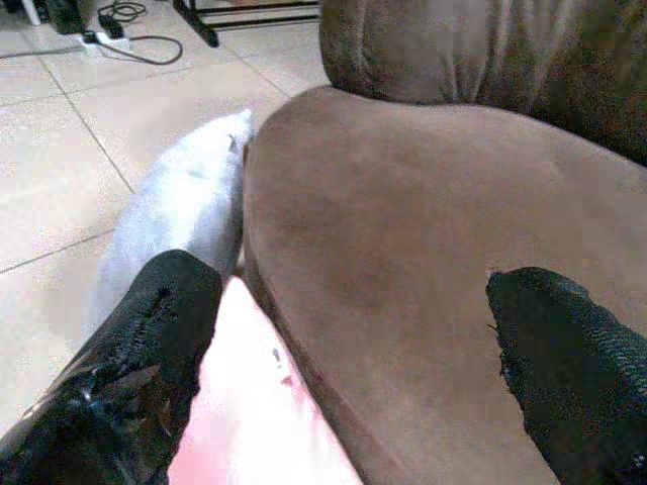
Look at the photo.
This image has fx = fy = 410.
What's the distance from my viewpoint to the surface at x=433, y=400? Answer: 27.7 cm.
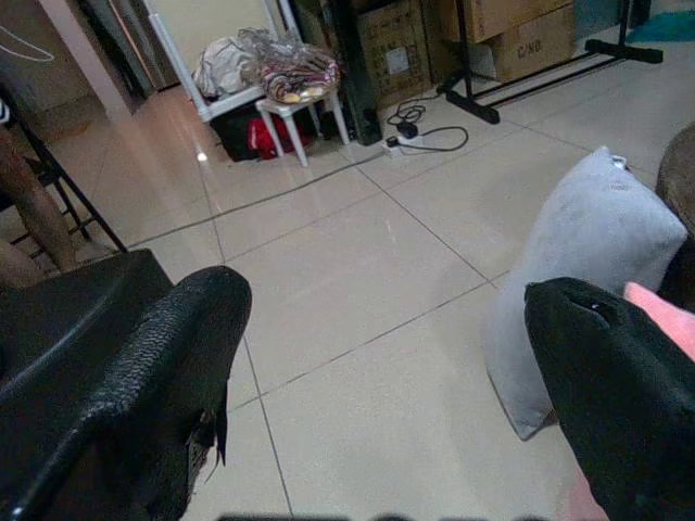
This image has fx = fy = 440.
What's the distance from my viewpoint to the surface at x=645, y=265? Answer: 54.6 cm.
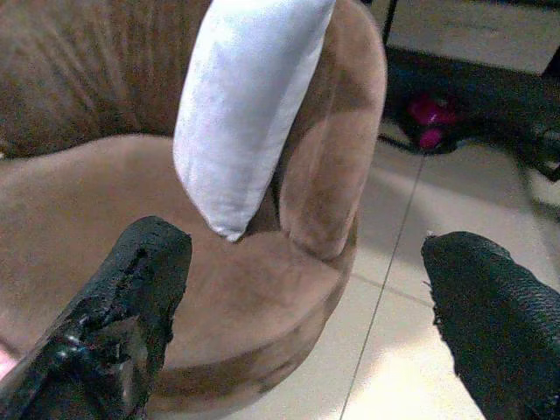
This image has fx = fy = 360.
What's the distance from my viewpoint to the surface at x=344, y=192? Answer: 50.6 cm.
